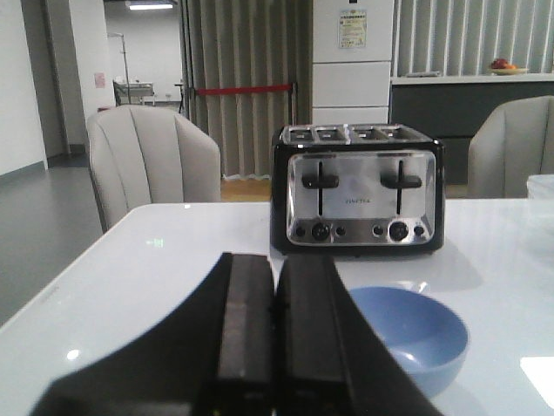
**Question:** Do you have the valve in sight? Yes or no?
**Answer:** No

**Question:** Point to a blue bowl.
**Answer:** (415,334)

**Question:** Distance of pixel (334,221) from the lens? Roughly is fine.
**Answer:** 25 inches

